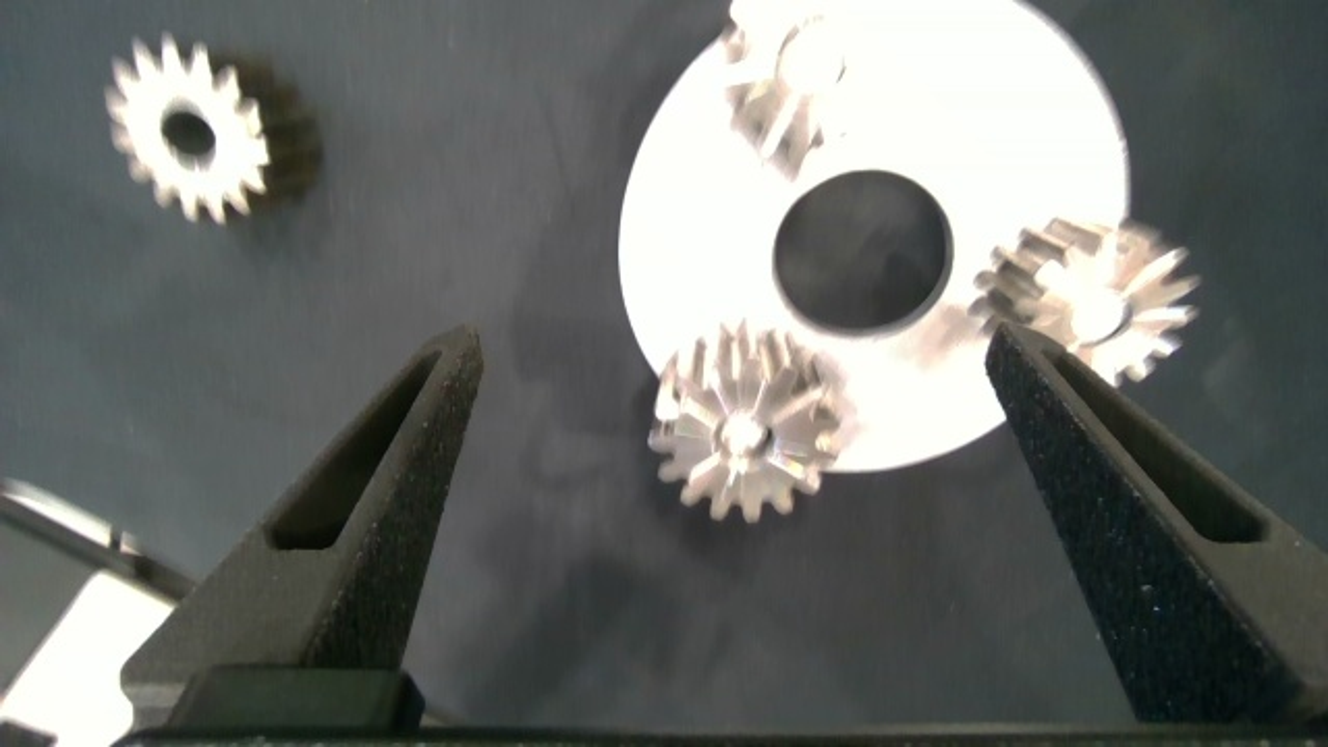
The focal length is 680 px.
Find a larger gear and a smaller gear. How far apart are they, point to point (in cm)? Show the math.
Larger gear: at (741, 424), depth: about 17.7 cm
Smaller gear: at (191, 127), depth: about 19.2 cm
Offset across the image: about 17.8 cm
Depth offset = 19.2 - 17.7 = 1.5 cm
Straight-line distance = sqrt(offset across the image^2 + depth offset^2) = sqrt(17.8^2 + 1.5^2) = 17.9 cm
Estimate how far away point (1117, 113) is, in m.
0.18
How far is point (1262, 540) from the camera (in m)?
0.08
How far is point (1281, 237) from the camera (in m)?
0.18
